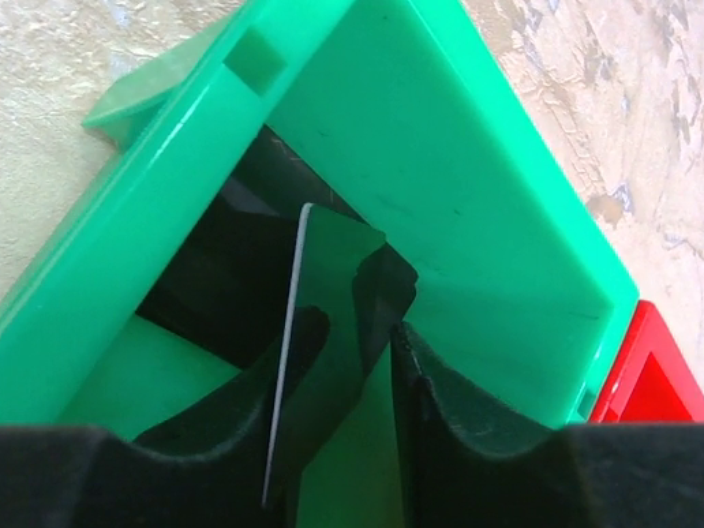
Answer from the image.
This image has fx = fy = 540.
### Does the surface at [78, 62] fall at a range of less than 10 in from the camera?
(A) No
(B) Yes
(B) Yes

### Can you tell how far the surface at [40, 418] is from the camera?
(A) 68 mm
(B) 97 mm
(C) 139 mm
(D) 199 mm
(A) 68 mm

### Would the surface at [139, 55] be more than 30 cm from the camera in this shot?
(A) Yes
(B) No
(B) No

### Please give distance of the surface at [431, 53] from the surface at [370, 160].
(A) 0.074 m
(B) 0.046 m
(B) 0.046 m

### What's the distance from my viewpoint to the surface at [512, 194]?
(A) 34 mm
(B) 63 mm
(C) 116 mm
(C) 116 mm

